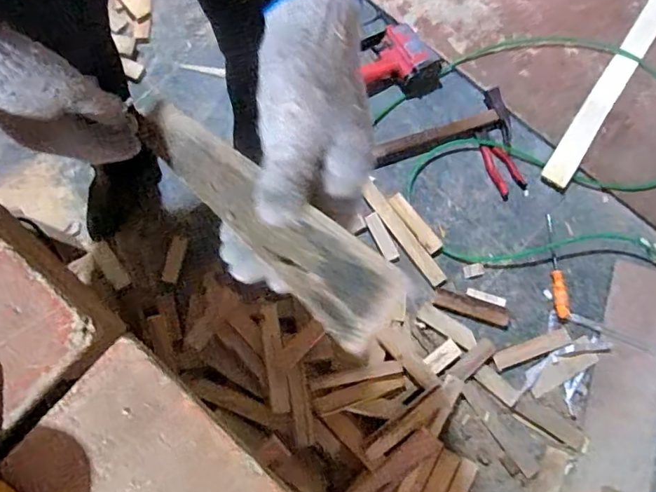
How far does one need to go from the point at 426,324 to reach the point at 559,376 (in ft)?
0.962

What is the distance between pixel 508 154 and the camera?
1.175 meters

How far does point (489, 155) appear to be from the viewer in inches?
46.37

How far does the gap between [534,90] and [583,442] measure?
2.613ft

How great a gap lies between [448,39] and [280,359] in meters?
0.864

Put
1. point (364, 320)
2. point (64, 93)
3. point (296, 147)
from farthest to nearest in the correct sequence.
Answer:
point (64, 93) > point (296, 147) > point (364, 320)

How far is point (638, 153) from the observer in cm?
120.9

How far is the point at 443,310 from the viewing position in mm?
1093

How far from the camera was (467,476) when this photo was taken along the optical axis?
40.13 inches

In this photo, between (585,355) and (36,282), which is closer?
(36,282)

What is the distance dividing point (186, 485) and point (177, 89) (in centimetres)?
108.9

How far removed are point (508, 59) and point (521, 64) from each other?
1.29 inches

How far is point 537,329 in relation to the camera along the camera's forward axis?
108.2 cm

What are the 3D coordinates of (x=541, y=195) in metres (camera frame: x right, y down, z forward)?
(0.497, -0.119, 1.160)

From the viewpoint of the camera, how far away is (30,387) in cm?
27.4

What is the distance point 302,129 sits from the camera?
0.263 m

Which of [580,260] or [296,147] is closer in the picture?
[296,147]

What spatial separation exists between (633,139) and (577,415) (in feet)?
2.236

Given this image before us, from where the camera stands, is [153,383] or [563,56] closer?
[153,383]

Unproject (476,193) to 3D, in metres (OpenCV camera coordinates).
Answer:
(0.346, -0.122, 1.156)

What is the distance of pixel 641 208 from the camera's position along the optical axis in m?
1.142

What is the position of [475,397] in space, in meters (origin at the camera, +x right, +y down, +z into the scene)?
(0.306, 0.312, 1.042)

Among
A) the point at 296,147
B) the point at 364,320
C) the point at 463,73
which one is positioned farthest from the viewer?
the point at 463,73
